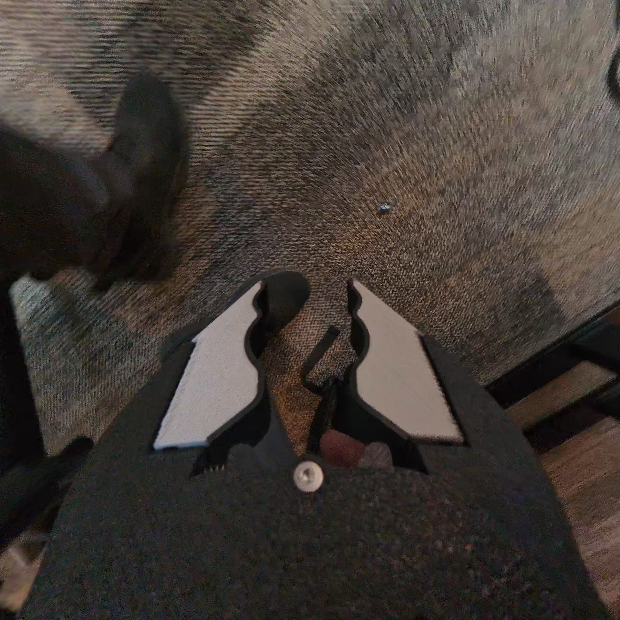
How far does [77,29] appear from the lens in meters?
0.383

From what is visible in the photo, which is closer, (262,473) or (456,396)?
(262,473)

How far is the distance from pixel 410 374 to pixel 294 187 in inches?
15.61

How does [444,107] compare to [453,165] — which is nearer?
[444,107]

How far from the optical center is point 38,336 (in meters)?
0.496

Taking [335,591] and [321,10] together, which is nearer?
[335,591]

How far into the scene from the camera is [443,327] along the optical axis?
0.558 metres

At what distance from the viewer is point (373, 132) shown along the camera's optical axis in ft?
1.280

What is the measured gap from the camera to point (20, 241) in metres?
0.275

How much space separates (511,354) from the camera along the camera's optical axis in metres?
0.584

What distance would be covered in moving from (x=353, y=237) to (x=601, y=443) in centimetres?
85.2

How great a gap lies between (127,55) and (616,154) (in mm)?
838

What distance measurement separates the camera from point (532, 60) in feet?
1.376

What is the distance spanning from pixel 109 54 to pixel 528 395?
1.044 metres

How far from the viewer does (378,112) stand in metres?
0.382

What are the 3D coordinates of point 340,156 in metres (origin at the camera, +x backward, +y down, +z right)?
(-0.446, -0.264, 0.052)

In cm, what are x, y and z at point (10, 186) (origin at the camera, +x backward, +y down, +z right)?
(-25.4, -12.1, -29.3)

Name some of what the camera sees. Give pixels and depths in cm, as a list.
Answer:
- thin black strip [322, 352]: 54.4 cm
- carpet [402, 134]: 39.4 cm
- dark shoe [144, 174]: 37.8 cm
